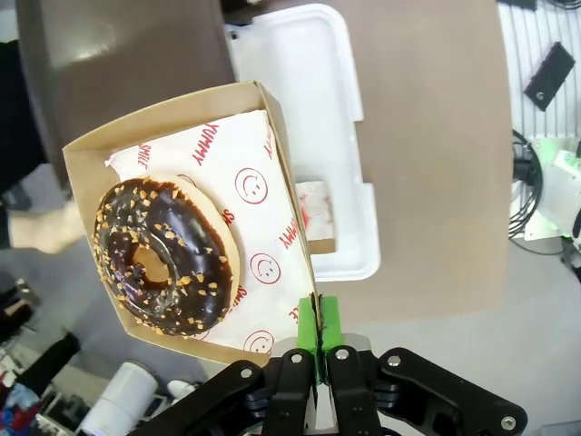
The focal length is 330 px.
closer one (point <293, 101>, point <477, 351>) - point <293, 101>
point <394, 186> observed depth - 515 millimeters
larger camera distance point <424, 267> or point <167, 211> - point <424, 267>
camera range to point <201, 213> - 146 millimeters
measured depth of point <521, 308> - 1455 millimeters
